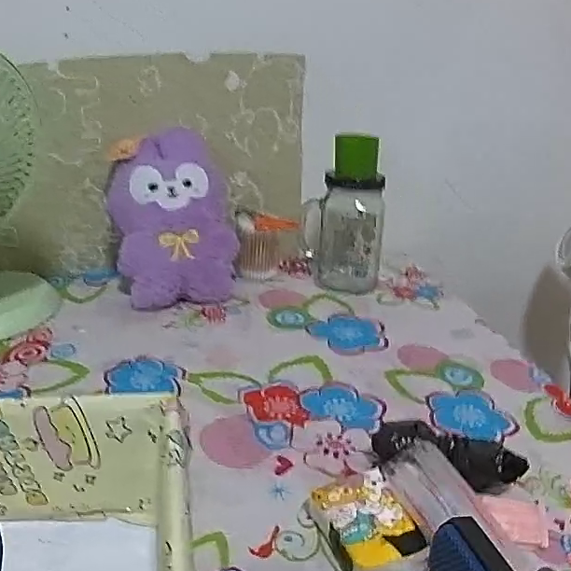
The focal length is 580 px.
1. Would a 8 cm slot accommodate the purple plush toy widthwise?
Nope
2. Work out whether the yellow-green cartoon-print fabric box or the green lid is the more distant one.
The green lid
3. Work out how far the purple plush toy at (167,194) is from the yellow-green cartoon-print fabric box at (84,455). Roughly is fine.
39 cm
